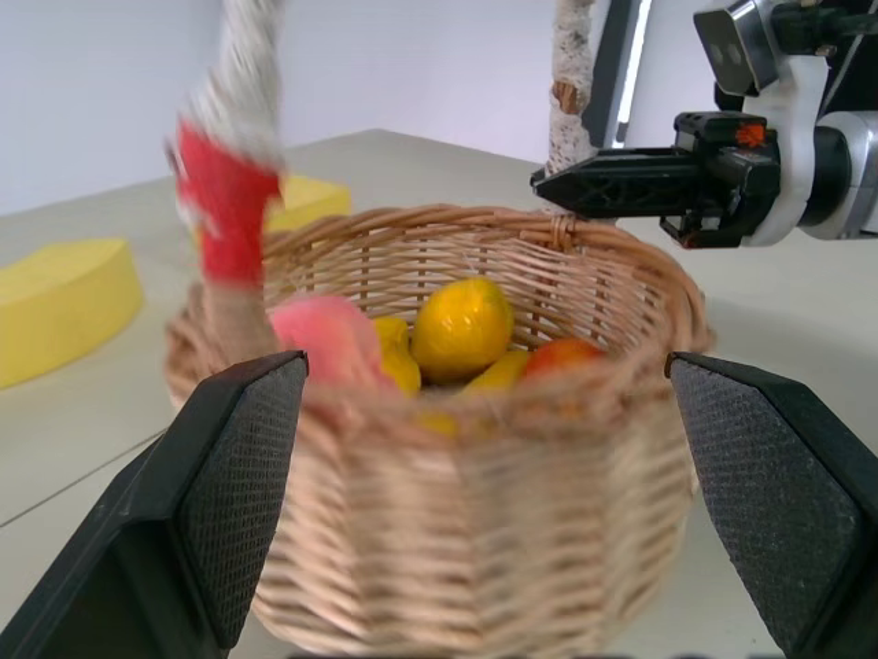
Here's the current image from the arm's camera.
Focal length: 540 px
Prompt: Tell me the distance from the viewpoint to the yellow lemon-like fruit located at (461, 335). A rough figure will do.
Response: About 27 centimeters

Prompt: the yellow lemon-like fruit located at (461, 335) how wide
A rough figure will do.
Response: About 6 centimeters

